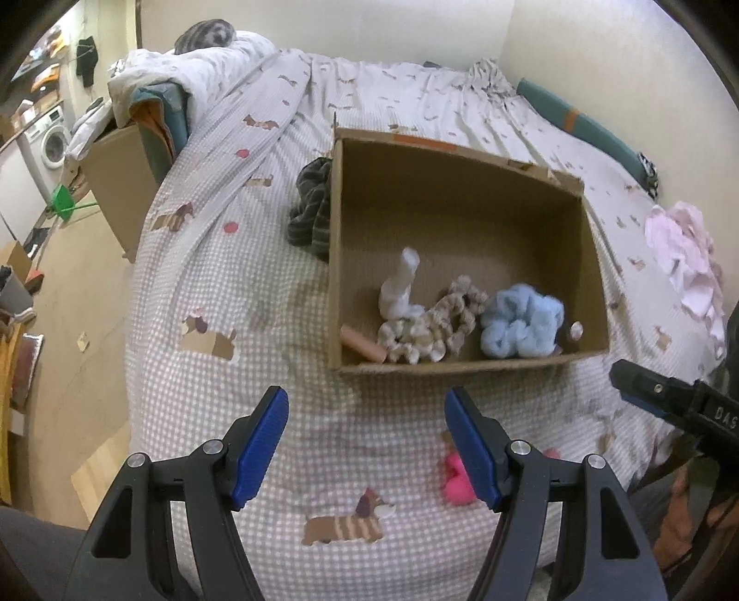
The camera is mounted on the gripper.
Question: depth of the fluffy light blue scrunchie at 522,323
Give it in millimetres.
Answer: I'd estimate 257 millimetres.

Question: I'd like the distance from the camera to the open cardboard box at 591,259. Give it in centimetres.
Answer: About 24.2 centimetres from the camera.

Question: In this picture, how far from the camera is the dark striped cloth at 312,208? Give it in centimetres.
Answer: 31.0 centimetres from the camera.

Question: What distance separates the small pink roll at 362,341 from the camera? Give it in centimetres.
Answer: The camera is 26.0 centimetres from the small pink roll at 362,341.

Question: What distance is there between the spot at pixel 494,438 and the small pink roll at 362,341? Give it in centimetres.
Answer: That's roughly 18.8 centimetres.

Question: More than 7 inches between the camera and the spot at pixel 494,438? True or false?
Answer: False

